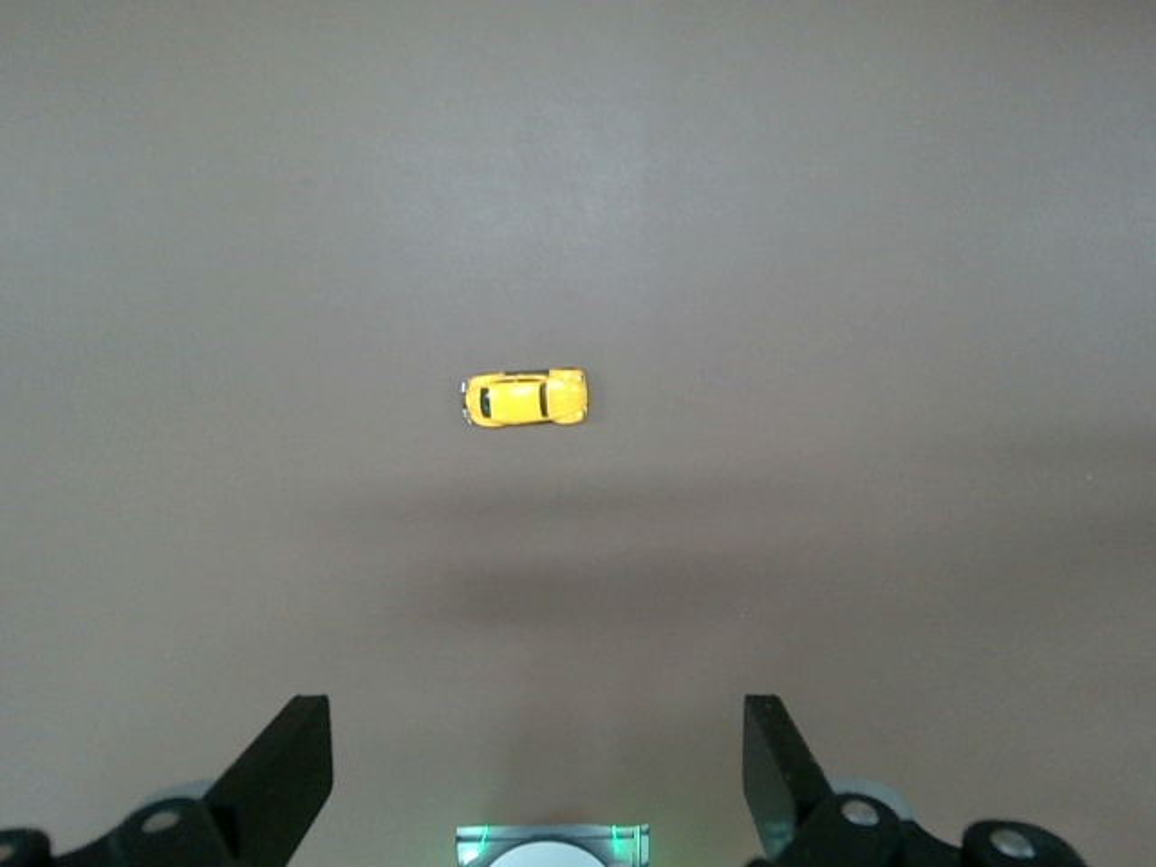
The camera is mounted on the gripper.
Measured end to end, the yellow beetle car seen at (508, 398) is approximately eleven centimetres.
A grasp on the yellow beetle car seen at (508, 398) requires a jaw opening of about five centimetres.
